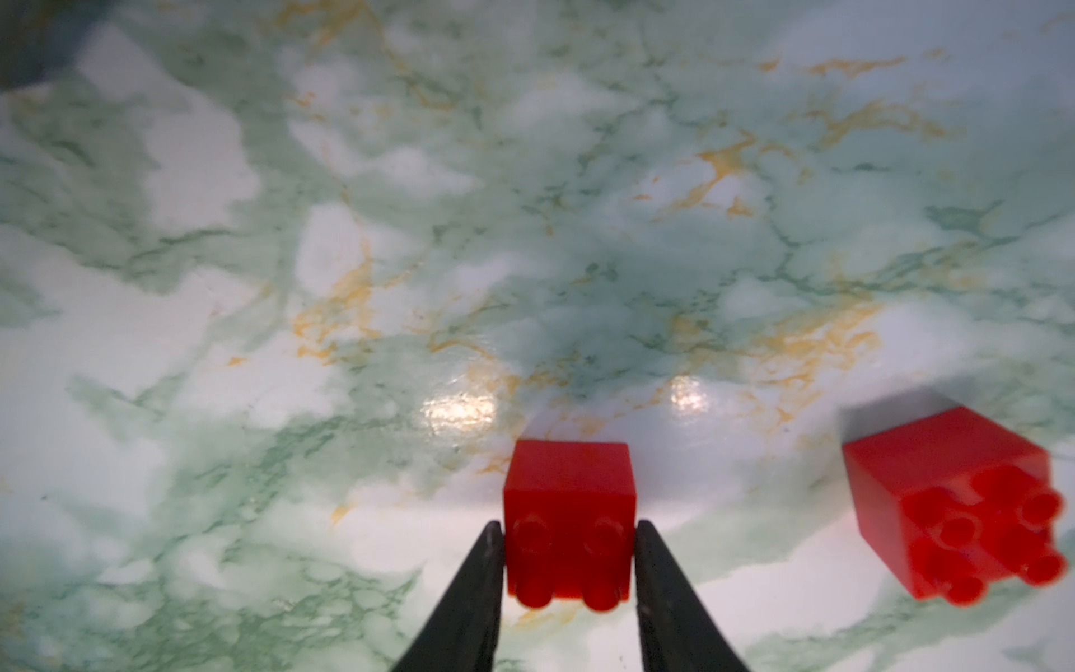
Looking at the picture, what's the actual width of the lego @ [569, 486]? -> Approx. 0.030 metres
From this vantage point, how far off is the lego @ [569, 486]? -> Approx. 0.086 metres
